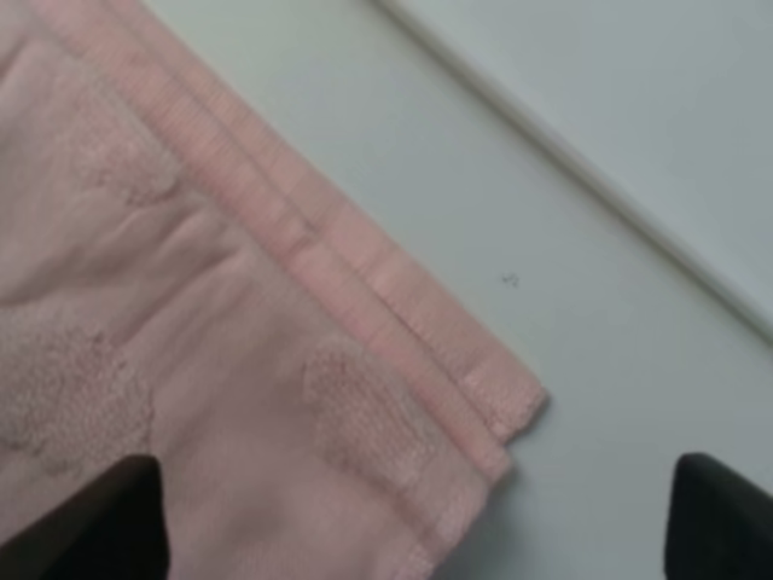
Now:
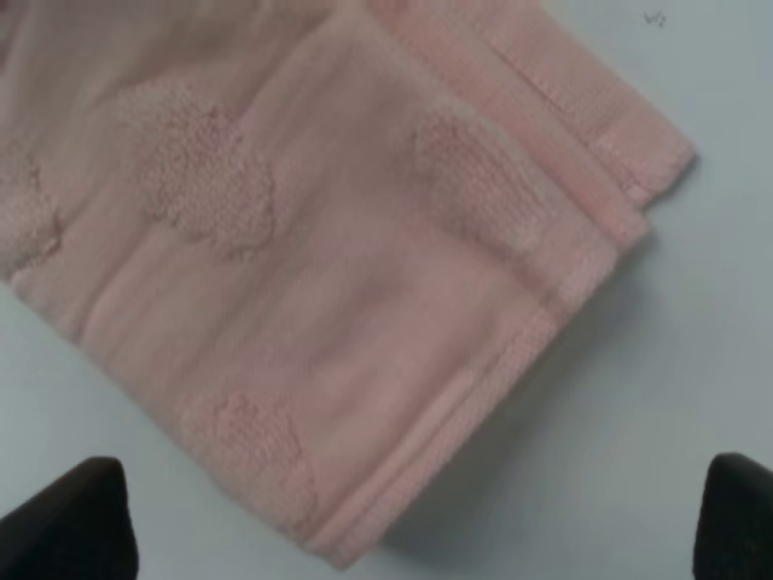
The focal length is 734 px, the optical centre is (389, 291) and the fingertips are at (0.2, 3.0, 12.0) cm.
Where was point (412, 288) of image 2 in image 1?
[290, 522]
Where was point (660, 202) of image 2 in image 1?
[519, 438]
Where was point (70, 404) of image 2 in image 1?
out of view
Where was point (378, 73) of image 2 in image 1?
[274, 308]
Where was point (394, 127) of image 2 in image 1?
[284, 360]
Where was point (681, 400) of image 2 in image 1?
out of view
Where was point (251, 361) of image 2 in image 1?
out of view
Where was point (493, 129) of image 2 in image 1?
[378, 367]
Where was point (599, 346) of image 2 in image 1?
out of view
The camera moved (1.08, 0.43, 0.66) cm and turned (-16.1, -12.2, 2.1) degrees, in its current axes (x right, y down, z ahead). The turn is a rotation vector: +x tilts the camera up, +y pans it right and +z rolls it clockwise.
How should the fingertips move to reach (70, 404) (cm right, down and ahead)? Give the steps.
In image 1: out of view, so can't triangulate
Depth by eye ≈ 19.7 cm
Right of the camera ≈ -8.4 cm
Down from the camera ≈ 3.0 cm
Offset = (right, down, depth) - fingertips = (-8.4, 3.0, 19.7) - (0.2, 3.0, 12.0) = (-8.6, 0.0, 7.7) cm
Would closing now pinch that exact spot? no
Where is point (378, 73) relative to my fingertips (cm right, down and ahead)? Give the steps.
In image 1: (274, 308)
Lens distortion: small
With the camera's turn undone = (274, 308) rotated by (16.1, 12.2, -2.1) degrees = (428, 99)
Disparity in x = 428 - 378 = 50 px
Pixels from centre = 428 - 389 = 39 px
Depth = (focal length × move right - pixels from centre × move ahead) / disparity = (734 × 1.08 - 39 × 0.66) / 50 = (792.72 - 25.74) / 50 = 766.98 / 50 = 15.3 cm
Right of the camera = (x - centre x) × depth / focal length = (378 - 389) × 15.3 / 734 = -0.2 cm
Down from the camera = (y - centre y) × depth / focal length = (73 - 291) × 15.3 / 734 = -4.5 cm
Offset = (right, down, depth) - fingertips = (-0.2, -4.5, 15.3) - (0.2, 3.0, 12.0) = (-0.4, -7.5, 3.3) cm
Would closing now pinch that exact spot? no
